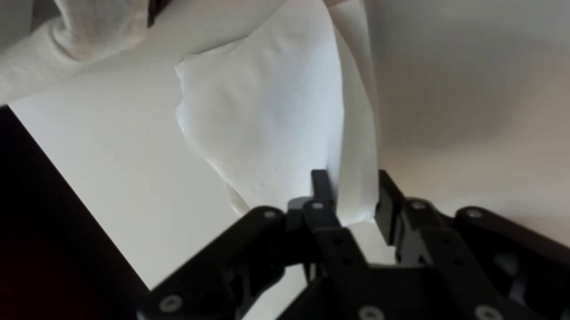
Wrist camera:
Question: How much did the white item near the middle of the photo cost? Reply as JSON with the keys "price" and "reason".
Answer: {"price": null, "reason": "The photo can't show what it cost."}

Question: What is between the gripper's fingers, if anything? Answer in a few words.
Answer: A thin white sheet-like material

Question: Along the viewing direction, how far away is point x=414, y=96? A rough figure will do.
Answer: 18 cm.

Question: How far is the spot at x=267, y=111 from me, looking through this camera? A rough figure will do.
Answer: 20 cm.

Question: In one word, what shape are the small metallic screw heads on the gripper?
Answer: Round

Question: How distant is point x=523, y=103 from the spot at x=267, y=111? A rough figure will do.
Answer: 14 cm.

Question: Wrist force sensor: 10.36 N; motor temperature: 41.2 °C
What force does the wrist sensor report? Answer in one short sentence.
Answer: The wrist sensor reports a force of 10.36 N.

